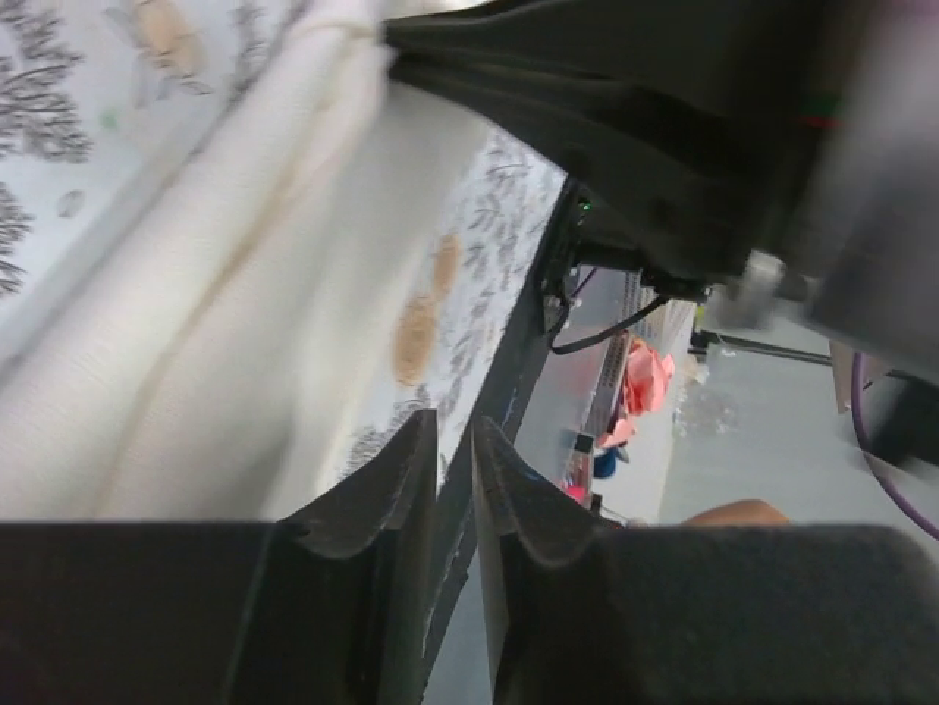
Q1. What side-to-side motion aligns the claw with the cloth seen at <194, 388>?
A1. Left 56 millimeters.

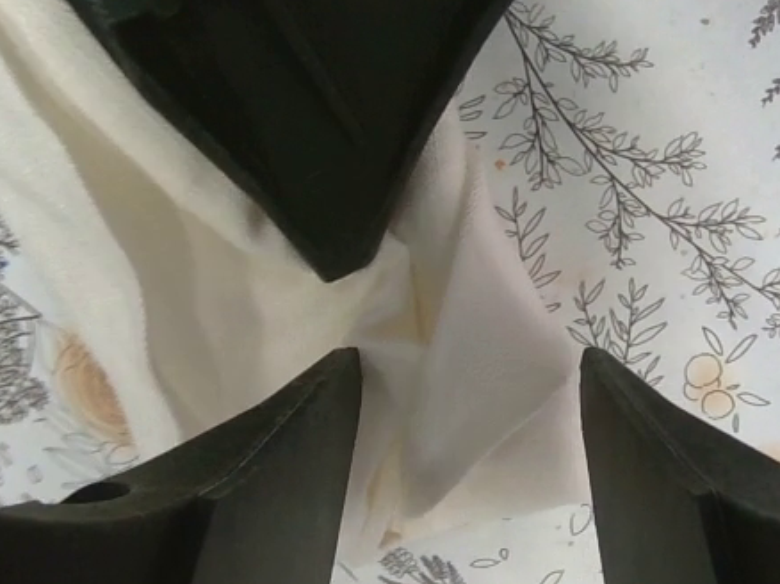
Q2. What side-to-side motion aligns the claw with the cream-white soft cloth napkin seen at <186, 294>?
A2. Left 64 millimeters.

